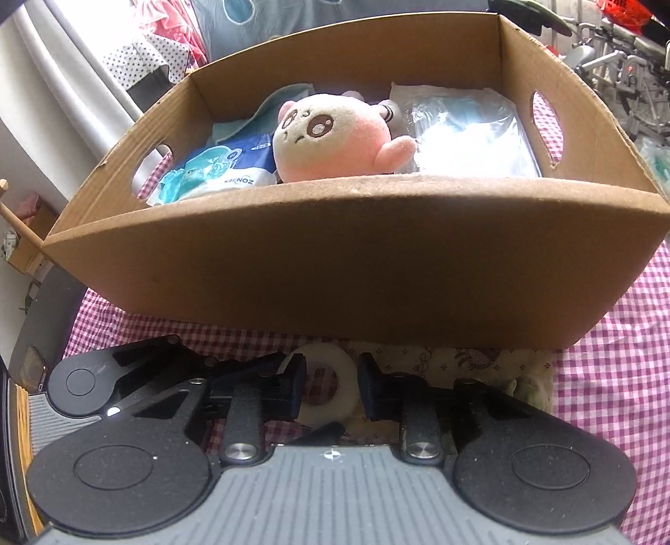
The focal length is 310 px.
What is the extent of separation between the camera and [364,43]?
9.29 inches

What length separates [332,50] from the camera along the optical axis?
24.8cm

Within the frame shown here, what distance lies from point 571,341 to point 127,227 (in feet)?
0.720

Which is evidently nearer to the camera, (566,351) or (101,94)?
(566,351)

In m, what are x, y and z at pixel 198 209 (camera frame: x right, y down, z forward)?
(-0.046, -0.026, 0.098)

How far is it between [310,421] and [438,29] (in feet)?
1.082

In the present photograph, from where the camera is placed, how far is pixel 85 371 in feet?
0.370

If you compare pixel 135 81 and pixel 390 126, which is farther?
pixel 135 81

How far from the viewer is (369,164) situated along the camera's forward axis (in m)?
0.195

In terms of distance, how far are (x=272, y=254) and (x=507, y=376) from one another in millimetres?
132

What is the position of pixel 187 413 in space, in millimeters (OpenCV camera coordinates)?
(-38, 33, 70)

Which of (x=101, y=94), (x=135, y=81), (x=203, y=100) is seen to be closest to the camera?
(x=203, y=100)

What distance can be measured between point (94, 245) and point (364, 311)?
150 millimetres

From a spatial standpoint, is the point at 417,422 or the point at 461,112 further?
the point at 461,112

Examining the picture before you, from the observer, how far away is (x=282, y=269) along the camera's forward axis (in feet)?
0.391

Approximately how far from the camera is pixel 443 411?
0.087 m

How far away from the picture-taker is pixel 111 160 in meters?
0.219

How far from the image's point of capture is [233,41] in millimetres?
1315

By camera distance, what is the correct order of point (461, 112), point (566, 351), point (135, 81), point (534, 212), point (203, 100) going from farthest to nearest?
1. point (135, 81)
2. point (203, 100)
3. point (461, 112)
4. point (566, 351)
5. point (534, 212)

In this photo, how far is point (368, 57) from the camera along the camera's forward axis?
24.7cm

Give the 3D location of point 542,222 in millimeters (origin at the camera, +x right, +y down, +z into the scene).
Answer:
(56, -17, 70)

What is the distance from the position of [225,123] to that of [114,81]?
949 millimetres

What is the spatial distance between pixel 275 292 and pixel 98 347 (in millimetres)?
234
